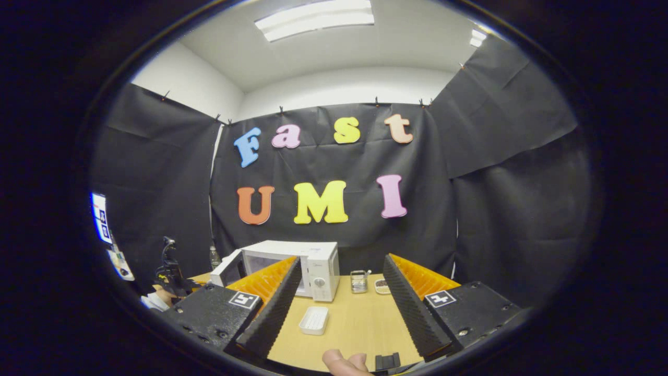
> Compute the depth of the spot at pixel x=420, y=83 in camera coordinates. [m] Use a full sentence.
Relative to the camera, the spot at pixel x=420, y=83 sits at a depth of 1.320 meters.
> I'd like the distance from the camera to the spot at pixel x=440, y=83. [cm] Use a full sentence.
The spot at pixel x=440, y=83 has a depth from the camera of 127.0 centimeters.
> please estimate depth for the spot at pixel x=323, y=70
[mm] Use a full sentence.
From the viewpoint of this photo, the spot at pixel x=323, y=70 is 1649 millimeters away.
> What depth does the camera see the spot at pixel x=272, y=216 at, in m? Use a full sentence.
Looking through the camera, the spot at pixel x=272, y=216 is about 1.080 meters away.
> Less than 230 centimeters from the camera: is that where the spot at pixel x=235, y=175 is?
yes
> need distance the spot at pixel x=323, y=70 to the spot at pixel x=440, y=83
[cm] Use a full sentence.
A string stretched from the spot at pixel x=323, y=70 to the spot at pixel x=440, y=83 would measure 149.5 centimeters.
